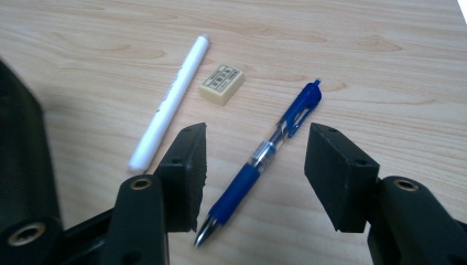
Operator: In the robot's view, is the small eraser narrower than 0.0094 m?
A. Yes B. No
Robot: B
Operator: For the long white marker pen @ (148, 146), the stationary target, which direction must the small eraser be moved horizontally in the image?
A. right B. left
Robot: B
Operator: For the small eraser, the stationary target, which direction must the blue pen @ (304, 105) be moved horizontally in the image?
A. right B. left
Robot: B
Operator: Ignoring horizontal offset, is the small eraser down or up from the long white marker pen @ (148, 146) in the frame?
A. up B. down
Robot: A
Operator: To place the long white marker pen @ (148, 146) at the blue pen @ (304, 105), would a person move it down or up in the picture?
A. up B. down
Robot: A
